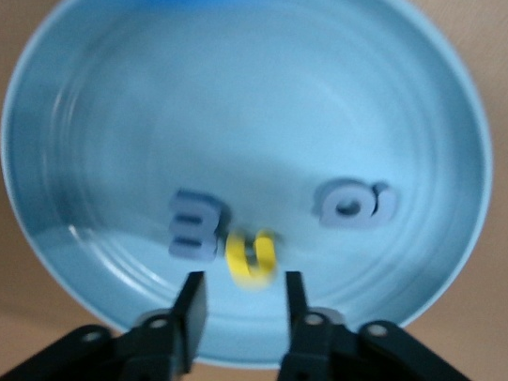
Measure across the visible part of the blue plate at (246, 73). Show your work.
Real size ≈ 18.9 cm
Edges: (19, 221), (469, 76)
Size in pixels = sqrt((469 - 19)^2 + (221 - 76)^2) = 473 px
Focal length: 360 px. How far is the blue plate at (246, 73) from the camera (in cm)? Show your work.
Distance from the camera = focal length * real size / size in pixels = 360 * 18.9 / 473 = 14.4 cm
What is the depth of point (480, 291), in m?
0.193
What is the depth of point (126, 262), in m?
0.185
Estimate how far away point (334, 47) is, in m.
0.134
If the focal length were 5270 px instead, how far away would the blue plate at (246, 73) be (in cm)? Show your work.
Distance from the camera = focal length * real size / size in pixels = 5270 * 18.9 / 473 = 210.6 cm
